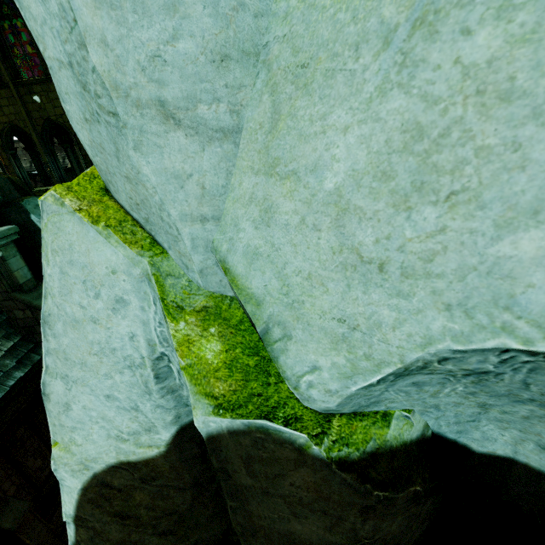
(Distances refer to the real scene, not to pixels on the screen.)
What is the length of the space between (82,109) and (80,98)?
0.16ft

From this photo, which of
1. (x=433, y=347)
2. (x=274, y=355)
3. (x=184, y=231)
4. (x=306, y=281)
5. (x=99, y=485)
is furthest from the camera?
(x=99, y=485)

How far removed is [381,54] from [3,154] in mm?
29647

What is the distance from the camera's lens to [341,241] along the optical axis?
919 mm

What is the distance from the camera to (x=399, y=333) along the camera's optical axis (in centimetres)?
86

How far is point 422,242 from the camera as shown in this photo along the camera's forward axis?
0.77 m

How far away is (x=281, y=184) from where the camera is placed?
1.02 m

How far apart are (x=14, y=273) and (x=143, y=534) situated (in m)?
8.24

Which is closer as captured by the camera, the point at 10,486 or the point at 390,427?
the point at 390,427

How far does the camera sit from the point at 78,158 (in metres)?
23.7

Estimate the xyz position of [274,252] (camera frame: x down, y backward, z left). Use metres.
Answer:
(-0.08, -1.08, -0.01)

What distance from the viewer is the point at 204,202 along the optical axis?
3.93 ft

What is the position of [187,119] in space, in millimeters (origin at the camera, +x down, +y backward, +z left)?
(-588, -1048, 326)

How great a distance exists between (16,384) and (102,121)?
9440mm

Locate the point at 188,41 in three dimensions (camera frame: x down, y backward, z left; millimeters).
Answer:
(-798, -941, 290)

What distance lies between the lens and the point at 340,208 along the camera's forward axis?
0.90 meters

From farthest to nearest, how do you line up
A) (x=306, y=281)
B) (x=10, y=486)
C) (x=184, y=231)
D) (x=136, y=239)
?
(x=10, y=486) > (x=136, y=239) > (x=184, y=231) > (x=306, y=281)

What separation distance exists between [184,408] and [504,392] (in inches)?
65.7

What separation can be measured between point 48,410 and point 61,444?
27cm

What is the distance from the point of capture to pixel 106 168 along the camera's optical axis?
4.26ft

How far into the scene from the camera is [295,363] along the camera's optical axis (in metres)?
1.09

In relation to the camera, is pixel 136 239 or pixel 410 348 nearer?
pixel 410 348

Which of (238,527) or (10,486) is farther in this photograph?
(10,486)
